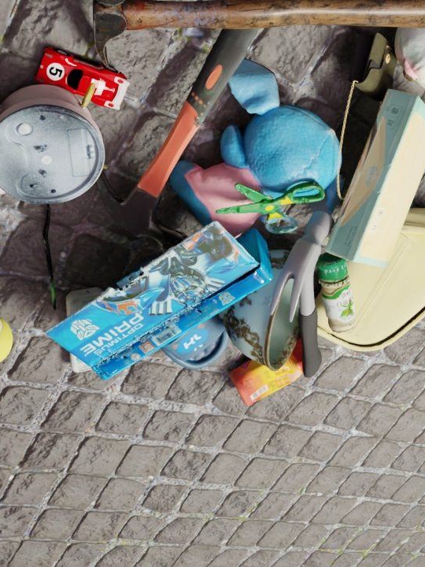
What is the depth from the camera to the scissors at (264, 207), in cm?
81.2
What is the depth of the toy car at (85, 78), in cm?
73.4
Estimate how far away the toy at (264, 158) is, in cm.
83.1
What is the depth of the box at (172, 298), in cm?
83.1
